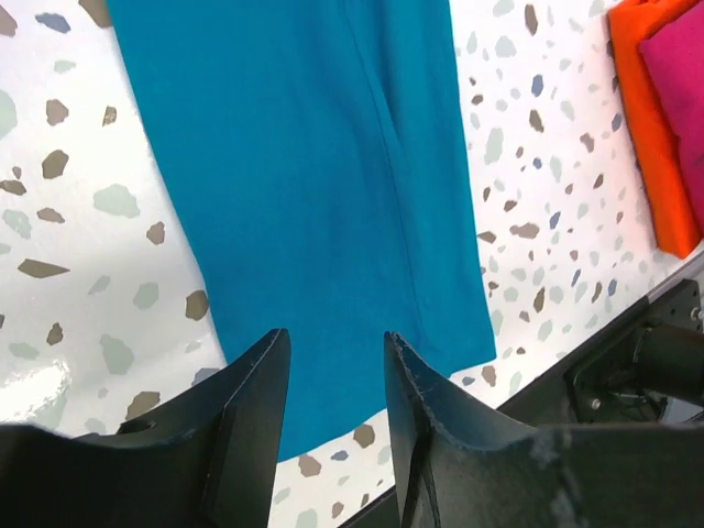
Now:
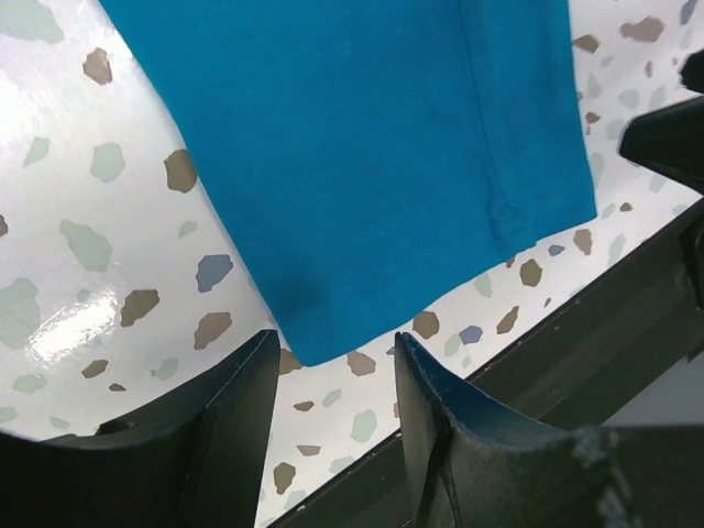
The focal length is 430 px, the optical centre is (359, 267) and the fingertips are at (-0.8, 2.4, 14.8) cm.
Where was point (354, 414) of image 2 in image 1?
[299, 512]
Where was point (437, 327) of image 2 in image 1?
[373, 438]
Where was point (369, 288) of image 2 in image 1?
[322, 402]
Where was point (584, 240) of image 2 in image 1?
[490, 374]
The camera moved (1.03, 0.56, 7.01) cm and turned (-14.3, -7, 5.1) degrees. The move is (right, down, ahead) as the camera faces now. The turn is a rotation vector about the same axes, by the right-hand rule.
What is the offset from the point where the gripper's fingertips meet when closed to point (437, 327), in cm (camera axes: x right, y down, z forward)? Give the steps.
Same point in image 1: (373, 438)
Lens distortion: small
Without the rotation = (373, 438) rotated by (14.3, 7, -5.1) degrees = (434, 320)
Disparity in y = 320 - 327 = -7 px, too small to triangulate
Depth: about 23.3 cm
Right of the camera = (x - centre x) * depth / focal length = (437 - 359) * 23.3 / 430 = 4.2 cm
Down from the camera = (y - centre y) * depth / focal length = (327 - 267) * 23.3 / 430 = 3.3 cm
From the fingertips = (right, down, depth) - fingertips = (4.2, 3.3, 23.3) - (-0.8, 2.4, 14.8) = (5.0, 0.9, 8.5) cm
Between the fingers? no
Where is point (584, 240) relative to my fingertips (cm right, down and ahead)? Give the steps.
Same point in image 1: (490, 374)
Lens distortion: small
Without the rotation = (490, 374) rotated by (14.3, 7, -5.1) degrees = (550, 252)
Disparity in x = 550 - 584 = -34 px
Pixels from centre = 550 - 359 = 191 px
Depth = (focal length * move right - pixels from centre * move ahead) / disparity = (430 * 1.03 - 191 * 7.01) / (-34) = (442.9 - 1338.91) / (-34) = -896.01 / (-34) = 26.4 cm
Right of the camera: about 14.0 cm
Down from the camera: about -1.7 cm
From the fingertips = (right, down, depth) - fingertips = (14.0, -1.7, 26.4) - (-0.8, 2.4, 14.8) = (14.8, -4.1, 11.6) cm
Between the fingers? no
